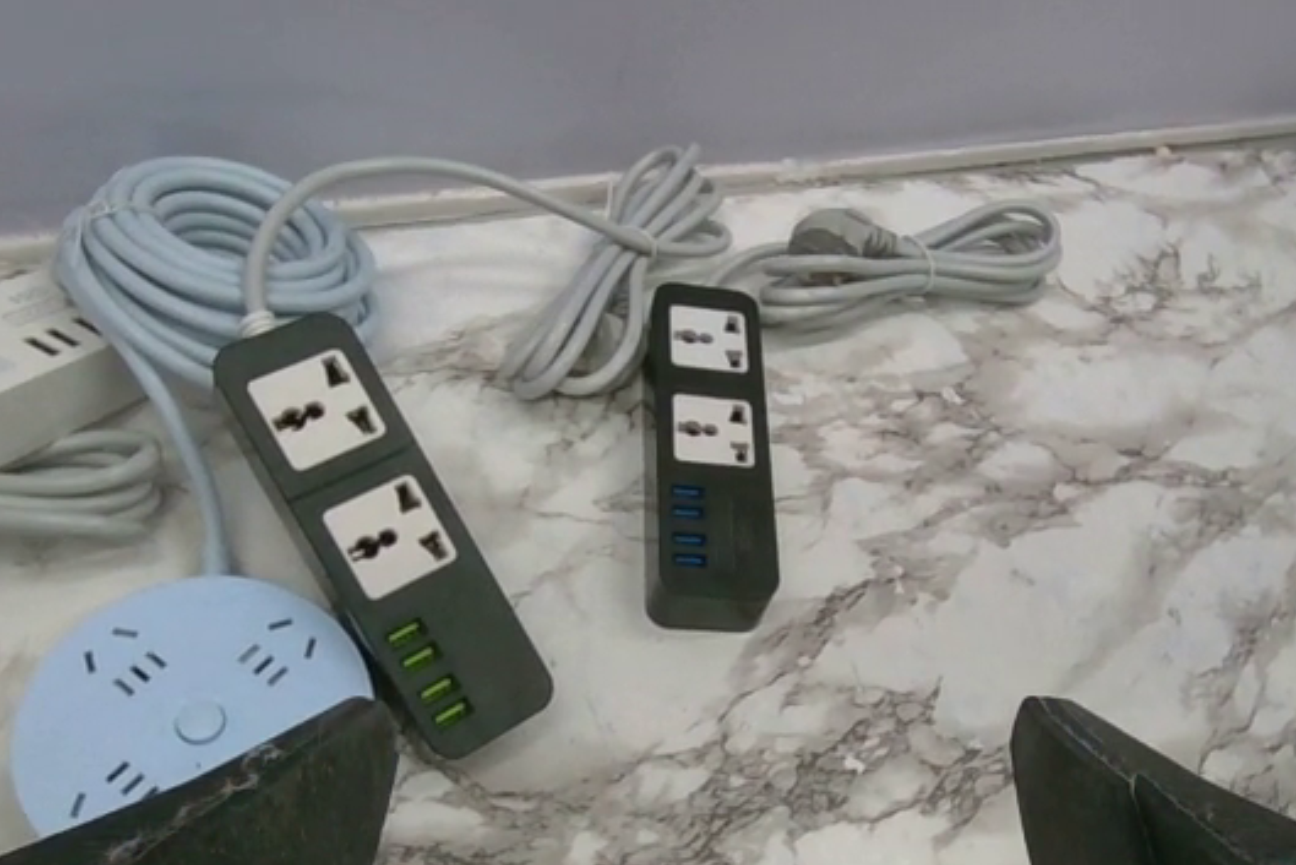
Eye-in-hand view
Pushed sideways the long way to the frame's border, which border does the black plastic power strip @ (x=334, y=454) hit, left or right? -> Right.
If the camera swivels sideways, in which direction, left or right, does the black plastic power strip @ (x=334, y=454) get centred before it is lost? -> Left.
